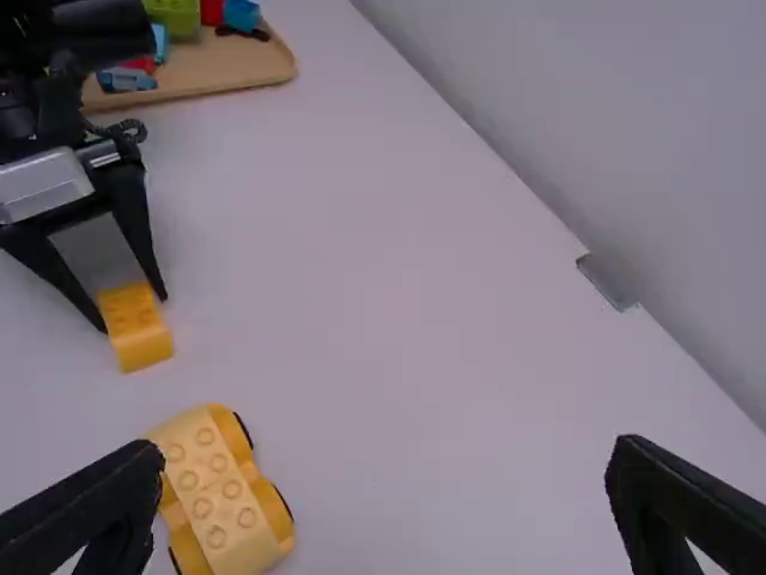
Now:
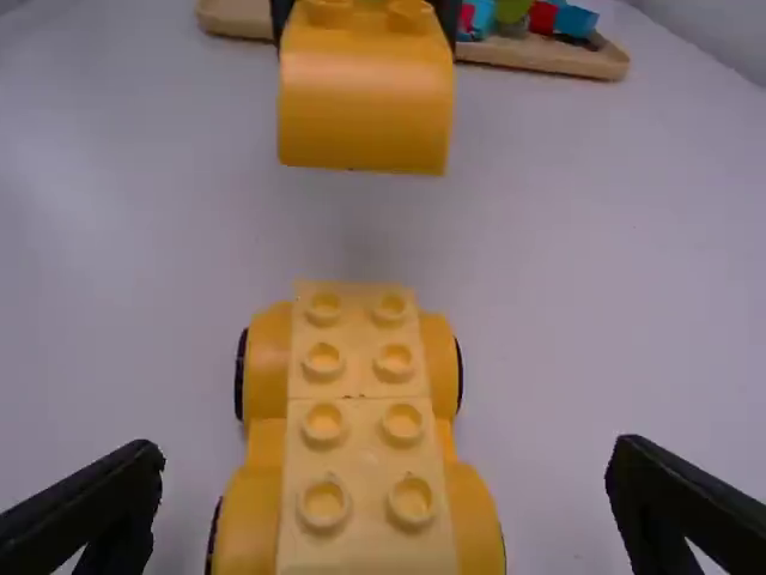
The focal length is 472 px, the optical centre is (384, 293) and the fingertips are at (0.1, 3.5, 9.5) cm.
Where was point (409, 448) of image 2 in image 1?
[238, 496]
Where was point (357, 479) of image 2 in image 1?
[223, 521]
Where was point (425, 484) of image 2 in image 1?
[249, 508]
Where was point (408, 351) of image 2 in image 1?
[221, 454]
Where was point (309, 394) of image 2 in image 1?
[189, 497]
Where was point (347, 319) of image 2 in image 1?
[187, 450]
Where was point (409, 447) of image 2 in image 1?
[238, 496]
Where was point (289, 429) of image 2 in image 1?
[187, 515]
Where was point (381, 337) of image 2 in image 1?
[206, 453]
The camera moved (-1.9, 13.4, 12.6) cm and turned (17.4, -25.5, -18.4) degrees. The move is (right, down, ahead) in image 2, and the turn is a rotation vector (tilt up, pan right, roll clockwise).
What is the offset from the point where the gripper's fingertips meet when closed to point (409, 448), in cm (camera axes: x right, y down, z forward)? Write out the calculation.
Match in image 1: (238, 496)
Lens distortion: small
Corrected for the turn = (238, 496) rotated by (-17.4, 25.5, 18.4) degrees = (357, 640)
Parallax in y = 640 - 448 = 192 px
Pixels from centre = 640 - 293 = 347 px
Depth = (focal length × move down - pixels from centre × move ahead) / parallax = (472 × 13.4 - 347 × 12.6) / 192 = (6324.8 - 4372.2) / 192 = 1952.6 / 192 = 10.2 cm
Right of the camera = (x - centre x) × depth / focal length = (409 - 384) × 10.2 / 472 = 0.5 cm
Down from the camera = (y - centre y) × depth / focal length = (448 - 293) × 10.2 / 472 = 3.3 cm
Offset = (right, down, depth) - fingertips = (0.5, 3.3, 10.2) - (0.1, 3.5, 9.5) = (0.4, -0.2, 0.7) cm
Between the fingers? maybe
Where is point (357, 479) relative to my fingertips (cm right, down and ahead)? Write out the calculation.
Match in image 1: (223, 521)
Lens distortion: small
Corrected for the turn = (223, 521) rotated by (-17.4, 25.5, 18.4) degrees = (333, 660)
Parallax in y = 660 - 479 = 181 px
Pixels from centre = 660 - 293 = 367 px
Depth = (focal length × move down - pixels from centre × move ahead) / parallax = (472 × 13.4 - 367 × 12.6) / 181 = (6324.8 - 4624.2) / 181 = 1700.6 / 181 = 9.4 cm
Right of the camera = (x - centre x) × depth / focal length = (357 - 384) × 9.4 / 472 = -0.5 cm
Down from the camera = (y - centre y) × depth / focal length = (479 - 293) × 9.4 / 472 = 3.7 cm
Offset = (right, down, depth) - fingertips = (-0.5, 3.7, 9.4) - (0.1, 3.5, 9.5) = (-0.6, 0.2, -0.1) cm
Between the fingers? yes
